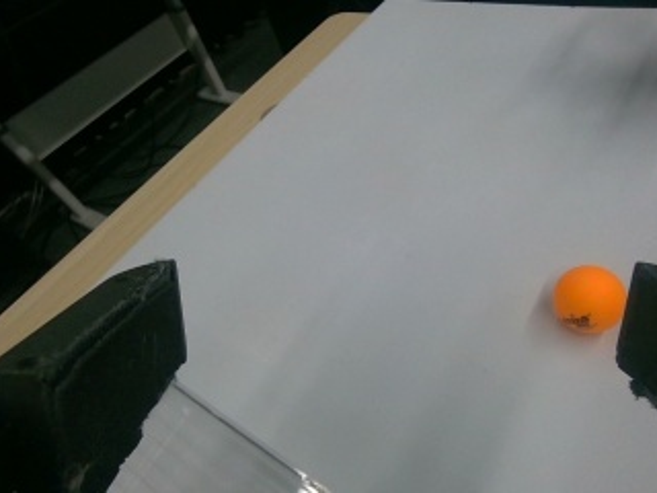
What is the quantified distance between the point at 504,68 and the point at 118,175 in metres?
1.72

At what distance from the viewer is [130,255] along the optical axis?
0.43 metres

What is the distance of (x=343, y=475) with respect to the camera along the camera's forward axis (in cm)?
25.6

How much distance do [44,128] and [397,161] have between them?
160.1cm

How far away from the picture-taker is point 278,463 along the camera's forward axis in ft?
0.88

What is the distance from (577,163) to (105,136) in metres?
2.11

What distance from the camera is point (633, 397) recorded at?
0.771 feet

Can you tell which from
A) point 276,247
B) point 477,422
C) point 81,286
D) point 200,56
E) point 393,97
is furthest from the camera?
point 200,56

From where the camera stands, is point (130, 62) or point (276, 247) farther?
point (130, 62)

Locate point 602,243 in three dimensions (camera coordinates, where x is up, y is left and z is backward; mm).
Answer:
(2, -193, -299)

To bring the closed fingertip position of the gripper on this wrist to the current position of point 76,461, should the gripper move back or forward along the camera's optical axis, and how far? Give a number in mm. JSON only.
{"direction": "back", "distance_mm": 55}

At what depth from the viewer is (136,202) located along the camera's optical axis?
1.686 feet

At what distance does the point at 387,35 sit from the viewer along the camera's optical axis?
1.848 feet

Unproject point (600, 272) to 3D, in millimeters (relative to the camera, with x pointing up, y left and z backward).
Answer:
(-15, -159, -248)

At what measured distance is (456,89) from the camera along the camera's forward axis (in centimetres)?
45.6

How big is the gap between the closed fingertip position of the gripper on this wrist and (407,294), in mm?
212

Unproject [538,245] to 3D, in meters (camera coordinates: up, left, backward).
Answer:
(0.001, -0.153, -0.312)

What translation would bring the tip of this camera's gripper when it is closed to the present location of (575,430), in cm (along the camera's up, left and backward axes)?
(-9.4, -11.8, -12.2)

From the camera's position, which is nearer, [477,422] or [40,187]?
[477,422]

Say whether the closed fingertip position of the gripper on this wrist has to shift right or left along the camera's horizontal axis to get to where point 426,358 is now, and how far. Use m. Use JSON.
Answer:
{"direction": "right", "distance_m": 0.045}

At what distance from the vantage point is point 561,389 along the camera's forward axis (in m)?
0.25

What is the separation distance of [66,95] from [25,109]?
14.2 cm

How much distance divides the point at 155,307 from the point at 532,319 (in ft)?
0.86

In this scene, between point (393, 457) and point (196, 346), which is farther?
point (196, 346)

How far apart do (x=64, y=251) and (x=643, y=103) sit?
172.6cm

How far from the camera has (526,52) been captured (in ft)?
1.52

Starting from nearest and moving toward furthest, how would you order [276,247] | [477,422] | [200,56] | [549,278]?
1. [477,422]
2. [549,278]
3. [276,247]
4. [200,56]
